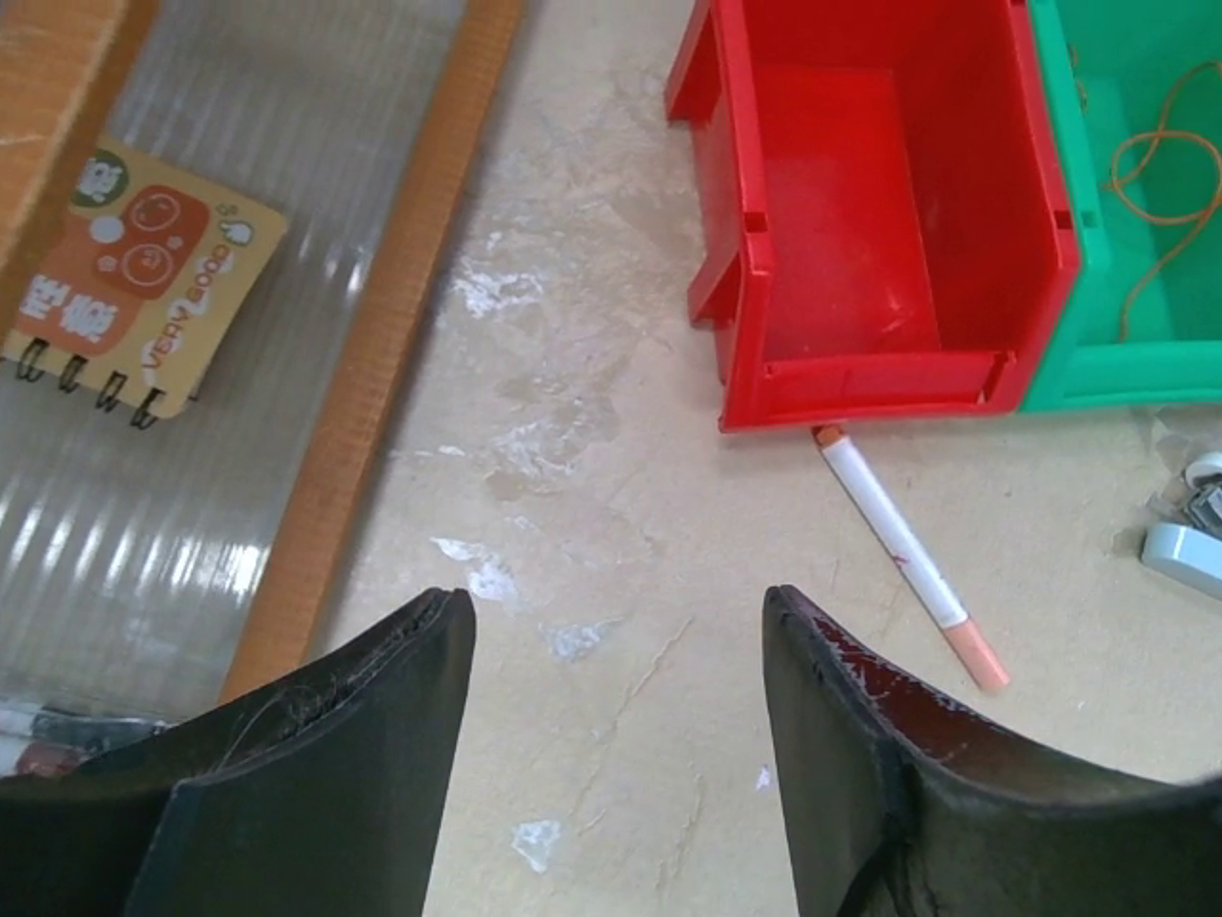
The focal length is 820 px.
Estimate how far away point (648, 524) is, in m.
0.314
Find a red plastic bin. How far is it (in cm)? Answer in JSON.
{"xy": [879, 287], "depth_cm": 35.0}
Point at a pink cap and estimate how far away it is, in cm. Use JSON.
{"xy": [963, 635], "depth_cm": 32.2}
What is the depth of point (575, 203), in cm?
33.2
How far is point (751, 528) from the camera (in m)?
0.322
